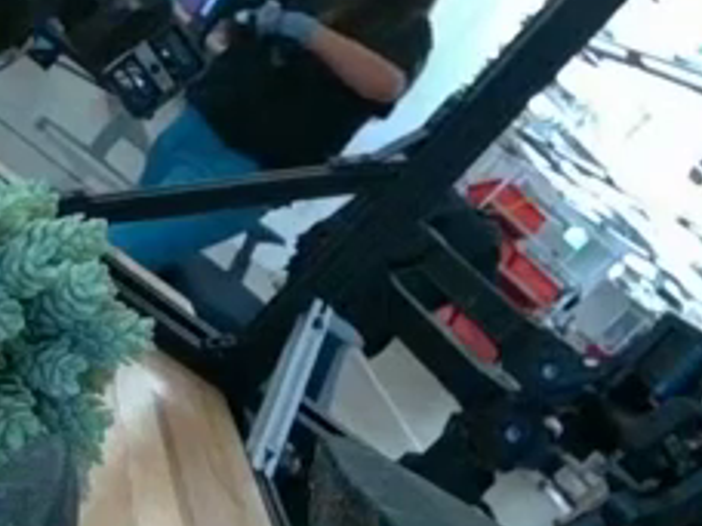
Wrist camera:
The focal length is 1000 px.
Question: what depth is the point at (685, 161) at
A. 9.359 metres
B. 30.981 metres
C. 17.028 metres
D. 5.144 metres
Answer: D

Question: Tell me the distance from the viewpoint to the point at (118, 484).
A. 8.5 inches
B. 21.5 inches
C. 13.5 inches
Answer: B

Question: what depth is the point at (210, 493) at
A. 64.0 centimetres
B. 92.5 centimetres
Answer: A

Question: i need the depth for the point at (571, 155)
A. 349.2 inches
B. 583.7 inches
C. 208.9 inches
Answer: C

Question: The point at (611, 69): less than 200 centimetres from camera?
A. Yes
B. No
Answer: B

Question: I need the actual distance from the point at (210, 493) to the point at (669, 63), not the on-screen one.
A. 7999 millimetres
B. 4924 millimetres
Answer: B

